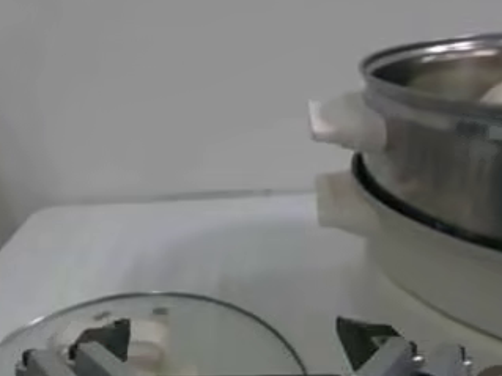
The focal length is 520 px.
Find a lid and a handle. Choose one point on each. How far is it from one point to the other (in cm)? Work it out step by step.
Lid: pixel (197, 337), depth: about 44.6 cm
Handle: pixel (348, 123), depth: about 32.2 cm
Gap across the image: about 19.1 cm
Depth gap = 44.6 - 32.2 = 12.4 cm
Total distance = sqrt(gap across the image^2 + depth gap^2) = sqrt(19.1^2 + 12.4^2) = 22.8 cm
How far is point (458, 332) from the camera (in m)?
0.30
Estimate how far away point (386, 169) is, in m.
0.32
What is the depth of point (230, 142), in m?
0.70
